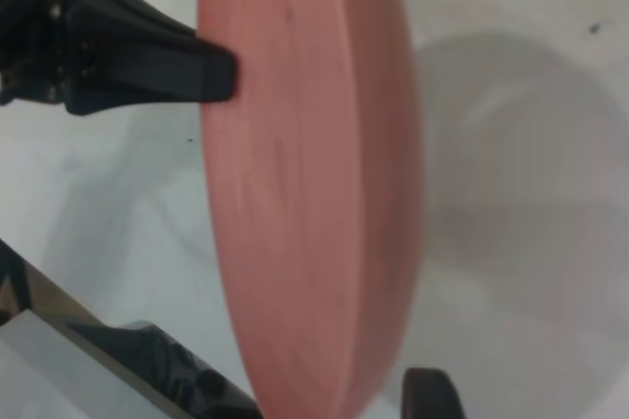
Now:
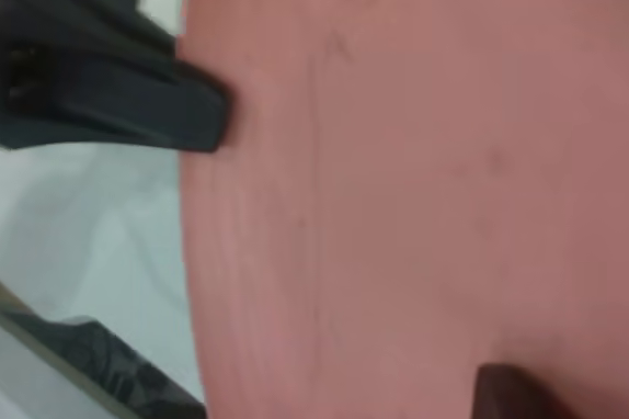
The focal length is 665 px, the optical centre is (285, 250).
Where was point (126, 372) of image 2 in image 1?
[186, 379]
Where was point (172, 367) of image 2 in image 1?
[225, 364]
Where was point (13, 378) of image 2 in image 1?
[79, 388]
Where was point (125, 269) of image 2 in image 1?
[177, 274]
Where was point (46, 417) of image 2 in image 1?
out of view
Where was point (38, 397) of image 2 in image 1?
[103, 405]
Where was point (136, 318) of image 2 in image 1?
[189, 320]
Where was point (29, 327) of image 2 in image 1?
[91, 339]
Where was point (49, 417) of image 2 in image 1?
out of view
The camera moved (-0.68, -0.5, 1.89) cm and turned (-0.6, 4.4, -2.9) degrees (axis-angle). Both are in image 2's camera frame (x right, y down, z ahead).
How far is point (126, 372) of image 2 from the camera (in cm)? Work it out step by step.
In image 1: (186, 379)
Lens distortion: small
With the camera's turn undone = (186, 379) rotated by (0.6, -4.4, 2.9) degrees = (127, 367)
Shift in y = 367 - 372 = -5 px, too small to triangulate
Depth ≈ 150.7 cm
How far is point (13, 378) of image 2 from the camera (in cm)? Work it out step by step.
In image 1: (79, 388)
Lens distortion: small
With the camera's turn undone = (79, 388) rotated by (0.6, -4.4, 2.9) degrees = (15, 372)
Shift in y = 372 - 378 = -6 px, too small to triangulate
Depth ≈ 112.6 cm
